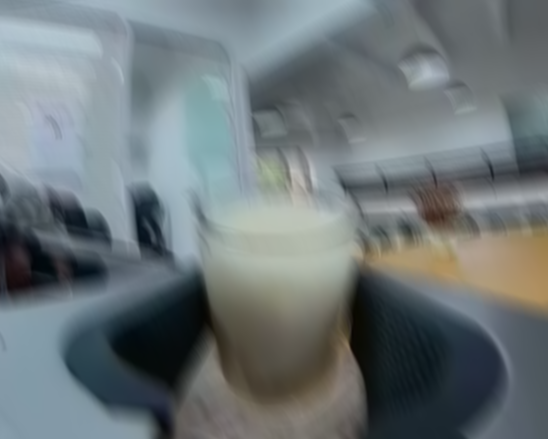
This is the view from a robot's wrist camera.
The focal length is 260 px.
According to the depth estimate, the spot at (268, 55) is 77.6 in from the camera.
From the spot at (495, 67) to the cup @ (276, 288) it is 294.9 in.
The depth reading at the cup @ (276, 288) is 3.1 in.
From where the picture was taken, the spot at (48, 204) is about 7.6 in away.
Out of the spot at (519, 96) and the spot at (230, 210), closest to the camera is the spot at (230, 210).
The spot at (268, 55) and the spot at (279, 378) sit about 94.2 in from each other.
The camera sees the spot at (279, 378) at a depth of 3.9 in.
